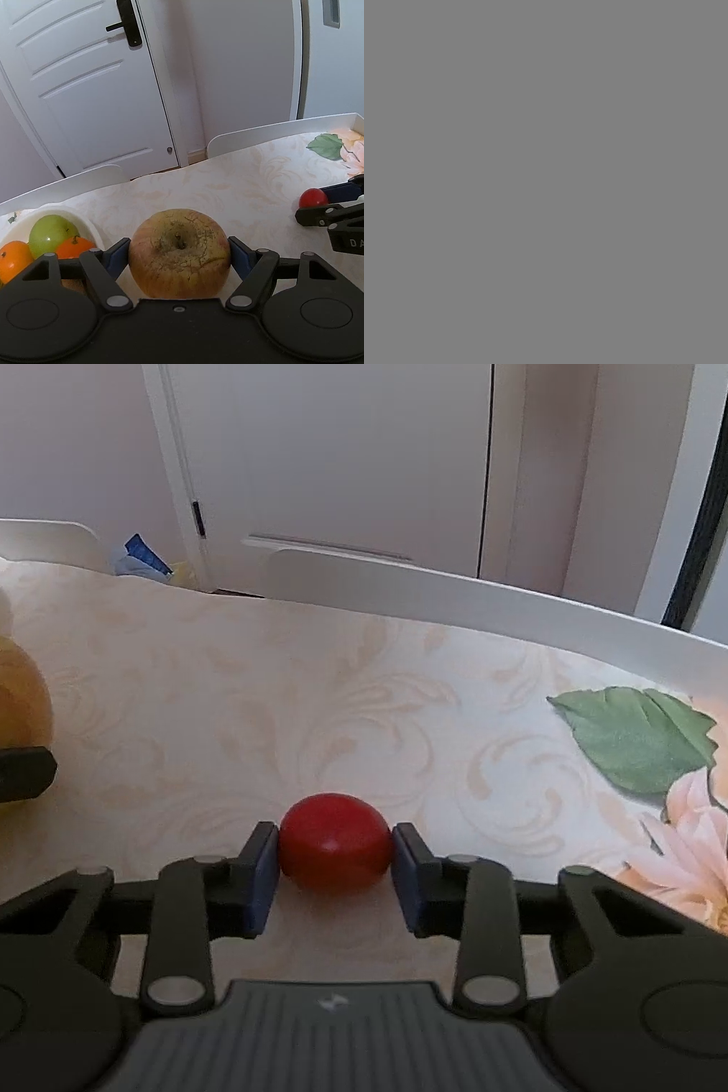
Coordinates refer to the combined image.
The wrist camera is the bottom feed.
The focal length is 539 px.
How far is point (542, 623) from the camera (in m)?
0.201
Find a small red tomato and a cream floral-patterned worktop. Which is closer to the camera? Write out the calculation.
Small red tomato: pixel (334, 853), depth ≈ 12.9 cm
Cream floral-patterned worktop: pixel (295, 698), depth ≈ 21.6 cm
Comparison: 12.9 < 21.6
Answer: small red tomato
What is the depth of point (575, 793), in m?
0.175
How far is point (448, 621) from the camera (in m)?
0.219
